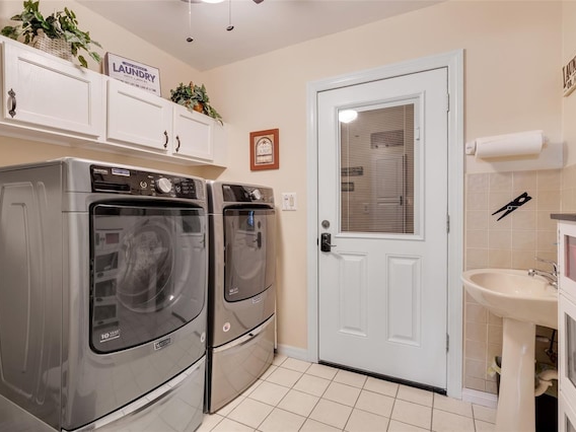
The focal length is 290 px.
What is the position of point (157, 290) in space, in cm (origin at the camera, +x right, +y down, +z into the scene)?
(-60, 34, 134)

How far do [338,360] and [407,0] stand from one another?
8.23 feet

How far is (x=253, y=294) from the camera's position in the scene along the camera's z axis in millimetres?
1979

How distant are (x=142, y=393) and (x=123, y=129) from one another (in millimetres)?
1492

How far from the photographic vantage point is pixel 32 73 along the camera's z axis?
1412 millimetres

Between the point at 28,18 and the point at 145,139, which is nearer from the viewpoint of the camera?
the point at 28,18

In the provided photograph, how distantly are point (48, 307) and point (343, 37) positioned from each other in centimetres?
237

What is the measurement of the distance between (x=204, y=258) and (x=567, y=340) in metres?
1.56

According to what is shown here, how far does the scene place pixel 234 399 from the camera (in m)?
1.85

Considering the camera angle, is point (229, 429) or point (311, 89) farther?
point (311, 89)

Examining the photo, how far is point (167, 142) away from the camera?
7.03ft

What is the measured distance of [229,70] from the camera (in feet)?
8.69

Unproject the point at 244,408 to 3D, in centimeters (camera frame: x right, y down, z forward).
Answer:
(-26, 116, 177)

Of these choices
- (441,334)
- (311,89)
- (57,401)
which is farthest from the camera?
(311,89)

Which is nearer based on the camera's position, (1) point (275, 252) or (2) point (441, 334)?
(2) point (441, 334)

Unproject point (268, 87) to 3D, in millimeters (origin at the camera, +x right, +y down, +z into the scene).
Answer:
(-167, -1077, 2457)

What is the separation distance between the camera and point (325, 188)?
2238 mm

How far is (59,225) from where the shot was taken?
41.4 inches

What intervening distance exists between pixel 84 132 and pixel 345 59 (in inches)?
70.2

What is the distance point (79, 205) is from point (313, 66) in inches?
75.2

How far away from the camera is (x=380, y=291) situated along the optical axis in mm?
2063

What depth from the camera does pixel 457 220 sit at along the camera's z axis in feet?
6.00

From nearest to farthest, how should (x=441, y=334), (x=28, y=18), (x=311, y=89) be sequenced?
(x=28, y=18), (x=441, y=334), (x=311, y=89)
